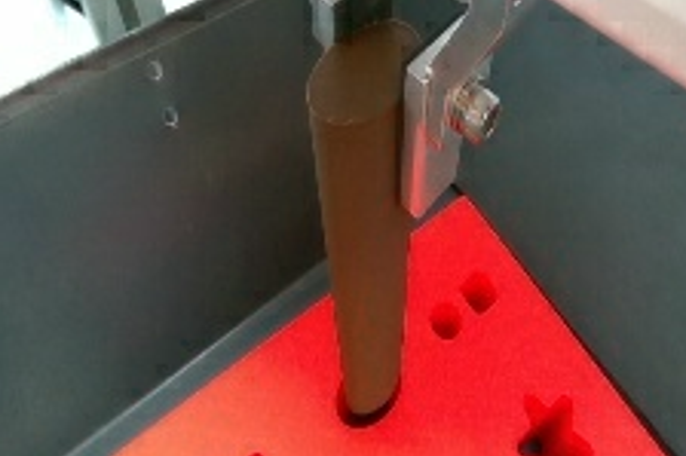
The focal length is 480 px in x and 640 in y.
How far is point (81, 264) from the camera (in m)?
0.242
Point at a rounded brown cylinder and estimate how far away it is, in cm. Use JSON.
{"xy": [356, 90], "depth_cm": 12.7}
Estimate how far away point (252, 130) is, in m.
0.272
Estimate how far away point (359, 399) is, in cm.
22.7
